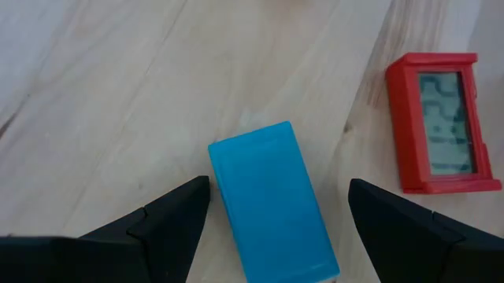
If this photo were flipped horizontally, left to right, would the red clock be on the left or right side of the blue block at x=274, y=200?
Left
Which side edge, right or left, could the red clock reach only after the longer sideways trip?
Left
